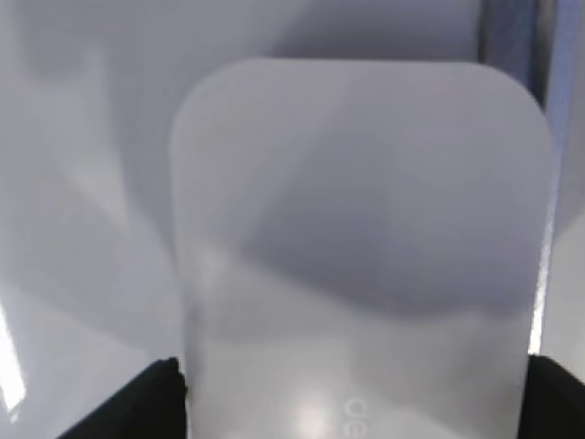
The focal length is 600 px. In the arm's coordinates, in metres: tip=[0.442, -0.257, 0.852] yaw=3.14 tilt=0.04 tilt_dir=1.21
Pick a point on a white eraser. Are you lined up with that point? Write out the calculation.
White eraser: at (356, 305)
Spot straight below the gripper: (347, 394)
Error right in the picture ≈ 0.001 m
Error up in the picture ≈ 0.027 m
Picture right, in the arm's axes = (cos(yaw), sin(yaw)) = (cos(3.14), sin(3.14)) = (-1.000, 0.002)
Picture up, in the arm's axes = (-sin(yaw), cos(yaw)) = (-0.002, -1.000)
Move = error right * picture right + error up * picture up = 0.001 * (-1.000, 0.002) + 0.027 * (-0.002, -1.000) = (-0.001, -0.027) m
New position = tip + move = (0.442, -0.257) + (-0.001, -0.027) = (0.441, -0.284) m
Length of the move = sqrt((-0.001)^2 + (-0.027)^2) = 0.027 m
Lined up (within 0.02 m)? 0.027 >= 0.02, so no
